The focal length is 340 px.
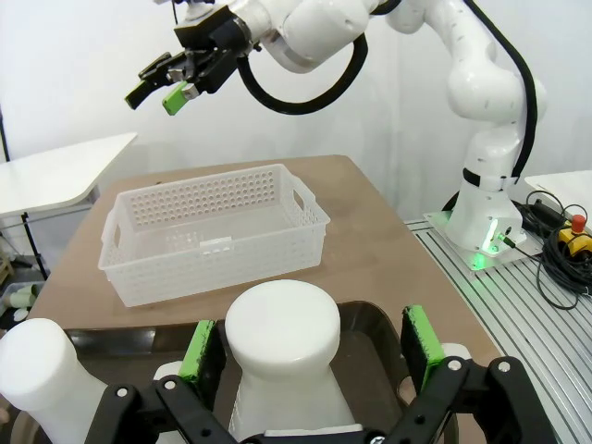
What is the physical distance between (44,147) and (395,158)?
1.589m

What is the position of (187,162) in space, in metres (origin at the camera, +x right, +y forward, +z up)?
(-0.445, 1.317, 0.264)

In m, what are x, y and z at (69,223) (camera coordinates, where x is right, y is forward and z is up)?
(-1.121, 1.405, 0.015)

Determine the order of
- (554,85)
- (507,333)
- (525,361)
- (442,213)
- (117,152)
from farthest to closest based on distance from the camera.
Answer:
(554,85) → (117,152) → (442,213) → (507,333) → (525,361)

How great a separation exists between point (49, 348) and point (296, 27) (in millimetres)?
469

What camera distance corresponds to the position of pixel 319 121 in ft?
4.221

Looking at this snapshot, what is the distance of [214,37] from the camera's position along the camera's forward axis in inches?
14.53

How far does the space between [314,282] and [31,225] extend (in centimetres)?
172.5

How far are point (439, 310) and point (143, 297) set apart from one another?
0.363m

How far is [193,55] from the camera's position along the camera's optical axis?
0.377 m

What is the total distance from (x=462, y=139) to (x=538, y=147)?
0.394 metres

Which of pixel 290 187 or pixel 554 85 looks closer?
pixel 290 187

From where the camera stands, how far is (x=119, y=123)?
1191 mm

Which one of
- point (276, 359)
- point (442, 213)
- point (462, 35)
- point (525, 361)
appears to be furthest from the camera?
point (442, 213)

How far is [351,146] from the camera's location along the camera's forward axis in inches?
53.50

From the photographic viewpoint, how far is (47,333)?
13.1cm

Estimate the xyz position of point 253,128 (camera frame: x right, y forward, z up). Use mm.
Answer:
(-163, 1274, 387)

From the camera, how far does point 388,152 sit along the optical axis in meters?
1.387

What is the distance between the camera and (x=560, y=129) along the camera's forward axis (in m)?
1.180

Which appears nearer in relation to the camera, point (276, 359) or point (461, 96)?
point (276, 359)

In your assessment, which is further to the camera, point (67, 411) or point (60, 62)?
point (60, 62)

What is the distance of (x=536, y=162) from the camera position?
127.2 cm

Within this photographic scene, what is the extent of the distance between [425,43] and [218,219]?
1.096m
